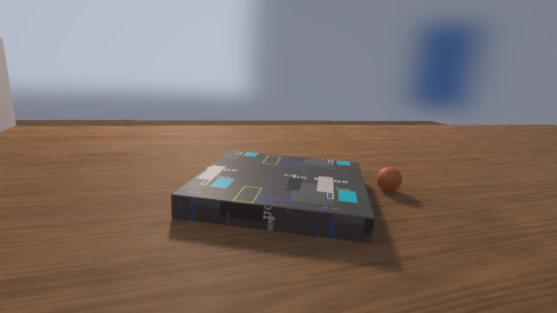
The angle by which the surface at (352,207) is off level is 0°.
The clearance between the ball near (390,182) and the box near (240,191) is 2.4 cm.
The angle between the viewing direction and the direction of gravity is 75°.
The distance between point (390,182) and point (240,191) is 22.4 cm.
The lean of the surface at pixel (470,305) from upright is 90°.
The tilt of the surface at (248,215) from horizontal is 90°.
